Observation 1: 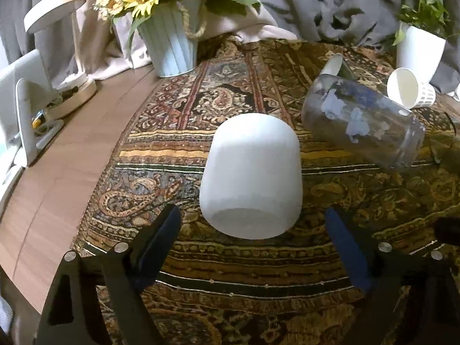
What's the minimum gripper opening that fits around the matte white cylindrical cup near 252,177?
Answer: 0.061 m
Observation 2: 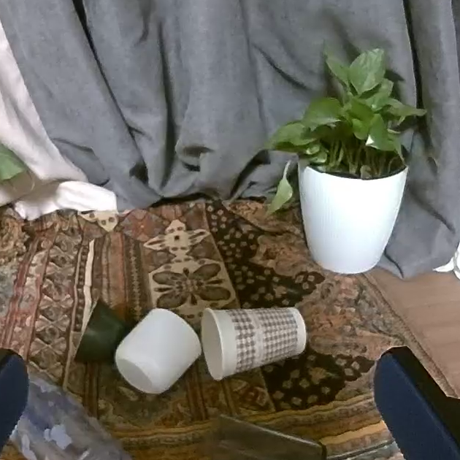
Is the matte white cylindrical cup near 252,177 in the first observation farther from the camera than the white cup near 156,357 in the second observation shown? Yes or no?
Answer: no
